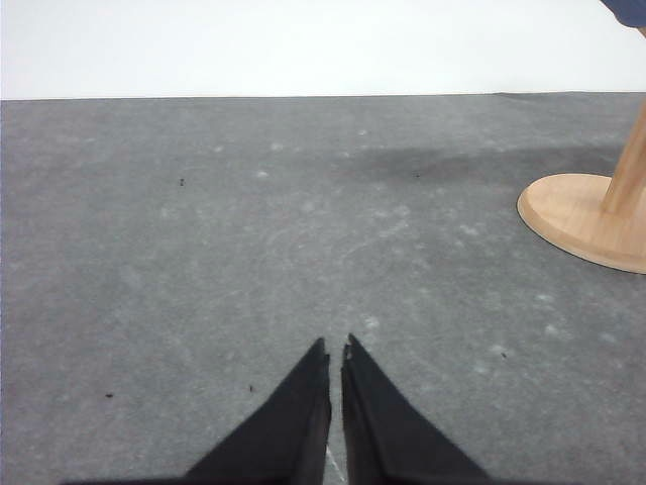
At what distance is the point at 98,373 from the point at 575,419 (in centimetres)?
25.5

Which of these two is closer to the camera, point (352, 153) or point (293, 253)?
point (293, 253)

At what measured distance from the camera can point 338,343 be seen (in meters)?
0.28

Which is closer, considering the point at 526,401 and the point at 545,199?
the point at 526,401

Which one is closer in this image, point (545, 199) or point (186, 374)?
point (186, 374)

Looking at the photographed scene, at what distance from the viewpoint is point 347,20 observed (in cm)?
65.6

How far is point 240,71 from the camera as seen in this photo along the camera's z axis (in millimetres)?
671

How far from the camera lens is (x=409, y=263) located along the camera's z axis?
349 millimetres

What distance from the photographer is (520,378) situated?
0.853 ft

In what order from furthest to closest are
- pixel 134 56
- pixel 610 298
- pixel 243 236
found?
pixel 134 56
pixel 243 236
pixel 610 298

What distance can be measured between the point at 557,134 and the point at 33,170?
1.971 feet

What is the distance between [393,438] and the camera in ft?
0.26

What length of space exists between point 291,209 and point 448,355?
19.9cm

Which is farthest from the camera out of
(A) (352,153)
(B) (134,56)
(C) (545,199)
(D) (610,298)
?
(B) (134,56)

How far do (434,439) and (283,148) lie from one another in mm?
477

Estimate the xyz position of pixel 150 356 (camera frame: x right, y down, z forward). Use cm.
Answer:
(-10.6, 6.6, 26.4)

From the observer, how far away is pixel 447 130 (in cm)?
59.0

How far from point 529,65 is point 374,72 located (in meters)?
0.25

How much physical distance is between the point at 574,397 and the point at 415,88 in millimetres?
574

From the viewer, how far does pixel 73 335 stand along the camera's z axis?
27.5cm

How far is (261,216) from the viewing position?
1.306 ft

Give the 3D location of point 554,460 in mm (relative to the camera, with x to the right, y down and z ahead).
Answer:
(104, 104, 219)

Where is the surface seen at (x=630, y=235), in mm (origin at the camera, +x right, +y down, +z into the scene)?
(236, -5, 369)
